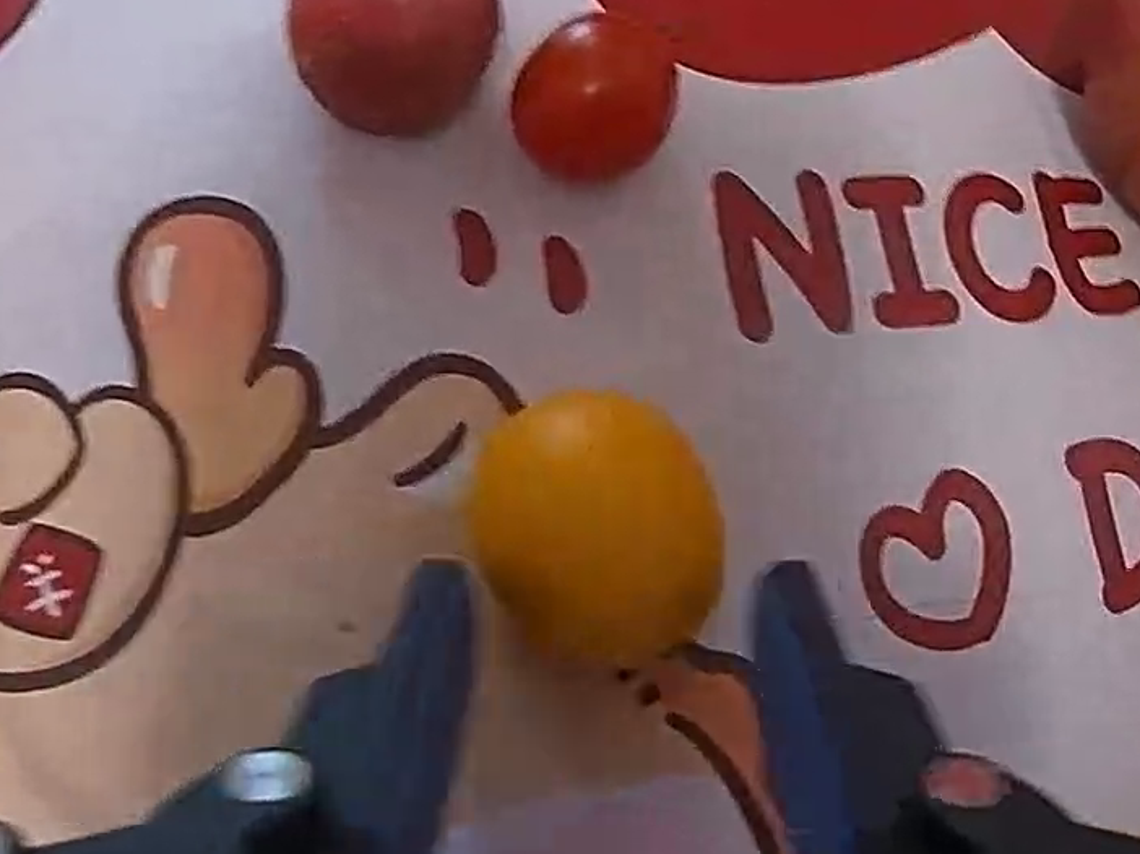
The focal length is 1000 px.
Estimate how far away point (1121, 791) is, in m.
0.143
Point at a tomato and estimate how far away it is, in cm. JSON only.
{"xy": [595, 94], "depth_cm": 15.0}
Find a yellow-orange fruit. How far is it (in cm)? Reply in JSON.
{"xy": [595, 517], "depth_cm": 11.8}
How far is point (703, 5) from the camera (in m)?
0.190
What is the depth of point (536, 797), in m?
0.128
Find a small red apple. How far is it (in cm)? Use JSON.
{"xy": [388, 38], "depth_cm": 14.2}
